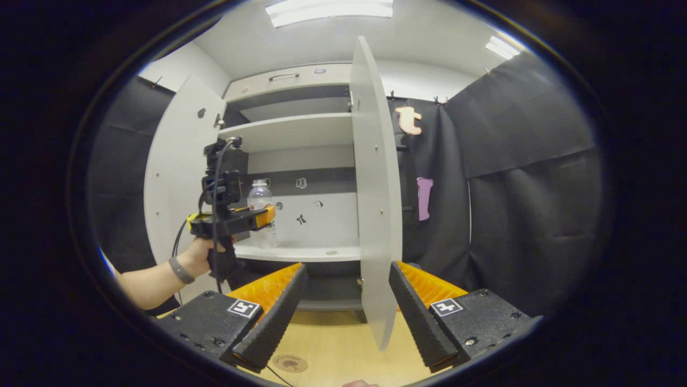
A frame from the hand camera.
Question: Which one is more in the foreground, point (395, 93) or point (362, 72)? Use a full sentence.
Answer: Looking at point (395, 93) and point (362, 72), what sits nearer the lens is point (362, 72).

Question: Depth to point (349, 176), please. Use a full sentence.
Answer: Point (349, 176) sits 76.4 cm from the camera.

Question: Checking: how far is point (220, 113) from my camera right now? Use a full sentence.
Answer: The depth of point (220, 113) is 42.1 cm.

